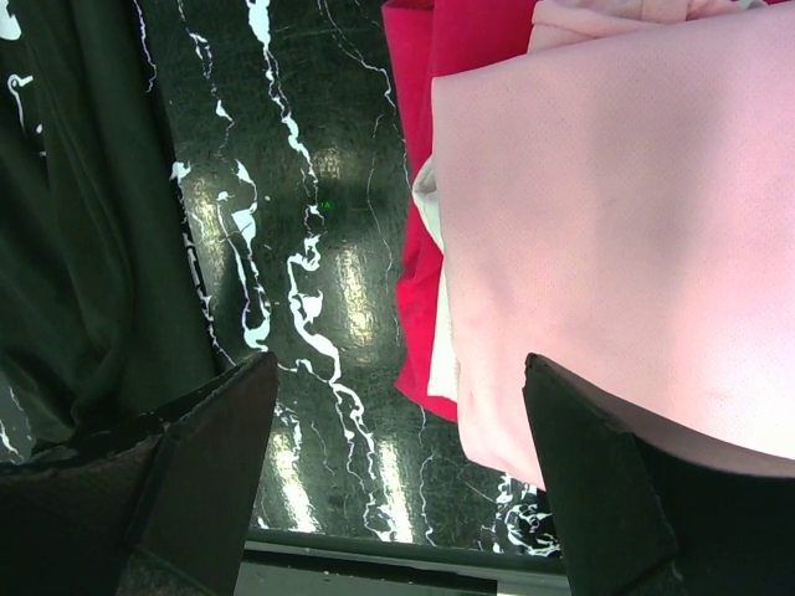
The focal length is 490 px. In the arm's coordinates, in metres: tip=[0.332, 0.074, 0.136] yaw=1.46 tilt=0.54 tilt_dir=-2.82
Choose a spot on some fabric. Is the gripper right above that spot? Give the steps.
Fabric: at (616, 189)
Going straight down, the gripper lands at: (438, 287)
Error right in the picture ≈ 0.064 m
Error up in the picture ≈ 0.048 m
Picture right, in the arm's axes = (cos(yaw), sin(yaw)) = (cos(1.46), sin(1.46)) = (0.111, 0.994)
Picture up, in the arm's axes = (-sin(yaw), cos(yaw)) = (-0.994, 0.111)
Move = error right × picture right + error up × picture up = 0.064 × (0.111, 0.994) + 0.048 × (-0.994, 0.111) = (-0.041, 0.069) m
New position = tip + move = (0.332, 0.074) + (-0.041, 0.069) = (0.291, 0.143) m
Length of the move = √((-0.041)² + 0.069²) = 0.080 m
Lined up (within 0.02 m)? 0.080 ≥ 0.02, so no
